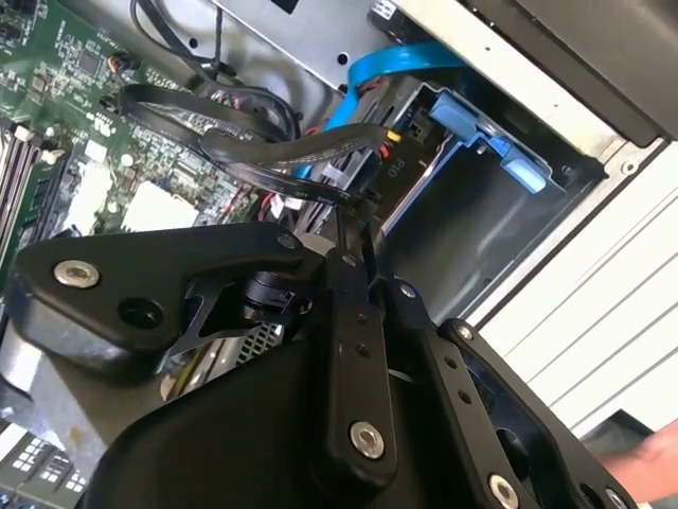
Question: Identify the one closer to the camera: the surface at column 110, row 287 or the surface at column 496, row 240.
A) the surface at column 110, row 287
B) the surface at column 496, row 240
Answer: A

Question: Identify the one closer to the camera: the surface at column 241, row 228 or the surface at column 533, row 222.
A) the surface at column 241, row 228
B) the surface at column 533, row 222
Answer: A

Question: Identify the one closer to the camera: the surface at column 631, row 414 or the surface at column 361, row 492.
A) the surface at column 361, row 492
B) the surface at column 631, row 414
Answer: A

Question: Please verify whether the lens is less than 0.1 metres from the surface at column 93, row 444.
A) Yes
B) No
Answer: A

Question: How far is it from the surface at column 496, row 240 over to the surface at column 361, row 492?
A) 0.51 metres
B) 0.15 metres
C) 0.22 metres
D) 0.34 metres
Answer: B

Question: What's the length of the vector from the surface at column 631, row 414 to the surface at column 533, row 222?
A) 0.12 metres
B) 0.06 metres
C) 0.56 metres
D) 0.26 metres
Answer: C

